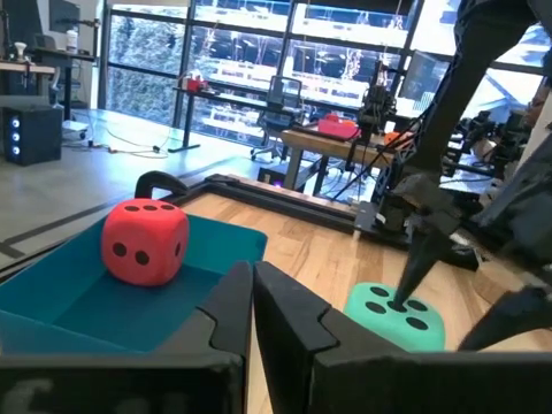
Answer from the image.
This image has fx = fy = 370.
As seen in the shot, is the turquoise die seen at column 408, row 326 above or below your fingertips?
below
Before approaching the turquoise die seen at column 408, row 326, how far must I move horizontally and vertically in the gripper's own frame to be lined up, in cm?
right: 14.2 cm; down: 13.6 cm
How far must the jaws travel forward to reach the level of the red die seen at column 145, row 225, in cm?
approximately 27.0 cm
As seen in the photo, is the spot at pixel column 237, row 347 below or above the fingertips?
below
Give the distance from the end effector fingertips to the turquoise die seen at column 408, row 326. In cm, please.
approximately 25.1 cm
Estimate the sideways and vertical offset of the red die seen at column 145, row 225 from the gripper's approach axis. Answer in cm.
left: 9.1 cm; down: 9.5 cm
